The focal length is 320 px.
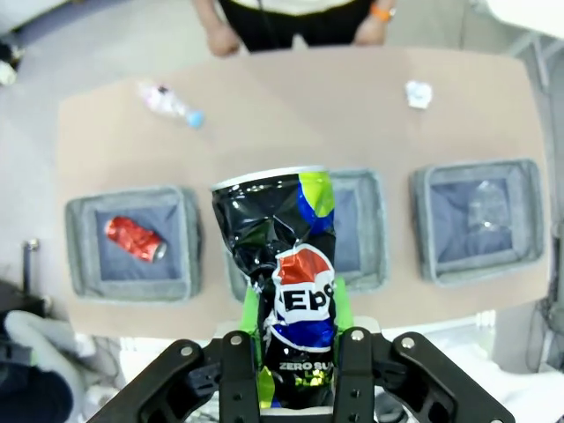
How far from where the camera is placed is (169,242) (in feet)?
2.095

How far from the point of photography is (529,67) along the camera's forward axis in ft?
4.694

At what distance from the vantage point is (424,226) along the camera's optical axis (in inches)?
21.77

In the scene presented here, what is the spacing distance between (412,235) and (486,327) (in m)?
0.422

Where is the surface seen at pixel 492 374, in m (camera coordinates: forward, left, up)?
(0.534, -0.458, -0.337)

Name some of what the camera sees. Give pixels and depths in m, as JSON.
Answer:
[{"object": "crushed dark blue-silver can", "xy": [284, 256], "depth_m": 0.119}]

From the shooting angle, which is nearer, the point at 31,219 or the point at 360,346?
the point at 360,346

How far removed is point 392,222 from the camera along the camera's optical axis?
0.615 metres

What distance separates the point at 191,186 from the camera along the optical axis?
2.103ft

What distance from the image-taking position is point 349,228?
2.015 feet

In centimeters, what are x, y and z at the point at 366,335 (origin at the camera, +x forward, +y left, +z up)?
(10.3, -2.9, -4.0)

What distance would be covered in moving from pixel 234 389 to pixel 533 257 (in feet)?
2.358

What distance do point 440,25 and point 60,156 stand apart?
192.0 cm

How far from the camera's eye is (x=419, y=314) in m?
0.612

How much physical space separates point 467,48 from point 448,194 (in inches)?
57.39

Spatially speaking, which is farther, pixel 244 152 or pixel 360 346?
pixel 244 152

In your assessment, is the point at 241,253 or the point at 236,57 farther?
the point at 236,57

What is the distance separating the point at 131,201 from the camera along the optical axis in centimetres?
63.3
